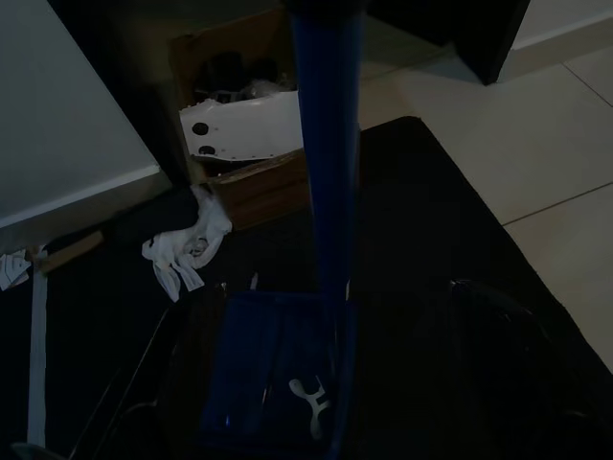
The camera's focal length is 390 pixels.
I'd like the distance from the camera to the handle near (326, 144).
I'd say 11.5 centimeters.
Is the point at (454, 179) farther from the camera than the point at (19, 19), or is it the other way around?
The farther one is the point at (454, 179).
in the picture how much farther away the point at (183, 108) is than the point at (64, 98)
Close to 12.2 centimeters.
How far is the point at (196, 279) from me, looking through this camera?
I'd estimate 70.9 centimeters.
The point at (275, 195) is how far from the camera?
70.9 centimeters or so.
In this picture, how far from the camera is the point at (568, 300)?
The point at (568, 300) sits about 66.4 centimeters away.
